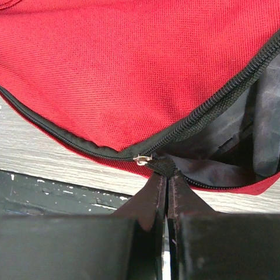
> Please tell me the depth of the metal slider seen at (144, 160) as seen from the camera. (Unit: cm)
14.4 centimeters
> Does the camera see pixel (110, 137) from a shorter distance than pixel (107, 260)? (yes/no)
No
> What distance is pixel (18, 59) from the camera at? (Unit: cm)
17.9 centimeters
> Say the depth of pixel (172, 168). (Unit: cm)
13.4 centimeters
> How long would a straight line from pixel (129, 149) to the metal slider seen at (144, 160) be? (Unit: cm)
1.3 centimeters
